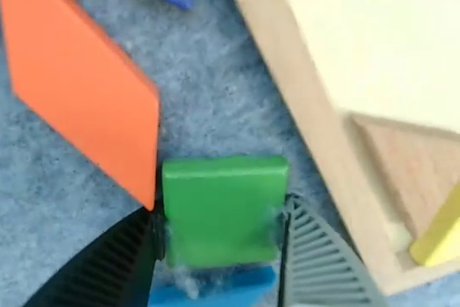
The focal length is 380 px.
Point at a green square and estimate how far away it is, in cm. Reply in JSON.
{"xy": [222, 202], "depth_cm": 10.5}
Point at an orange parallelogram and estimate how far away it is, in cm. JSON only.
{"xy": [70, 73], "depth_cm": 8.6}
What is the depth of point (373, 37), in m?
0.090
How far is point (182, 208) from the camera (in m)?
0.105
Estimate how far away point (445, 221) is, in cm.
11.0
